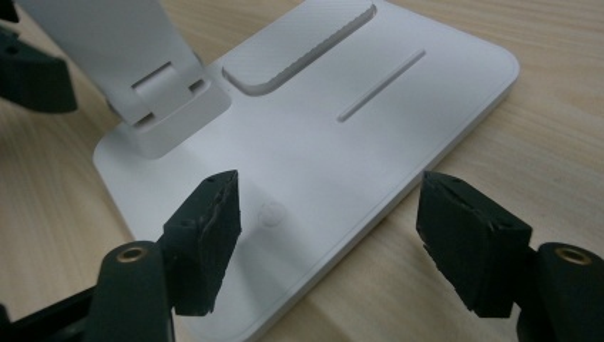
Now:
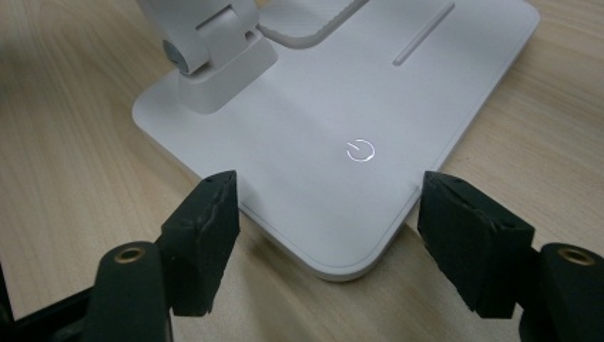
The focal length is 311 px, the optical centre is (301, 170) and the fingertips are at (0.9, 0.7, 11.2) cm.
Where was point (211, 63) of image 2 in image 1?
[154, 114]
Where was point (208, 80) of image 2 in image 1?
[152, 129]
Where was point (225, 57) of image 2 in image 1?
[168, 109]
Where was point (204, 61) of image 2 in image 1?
[146, 114]
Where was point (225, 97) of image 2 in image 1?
[173, 143]
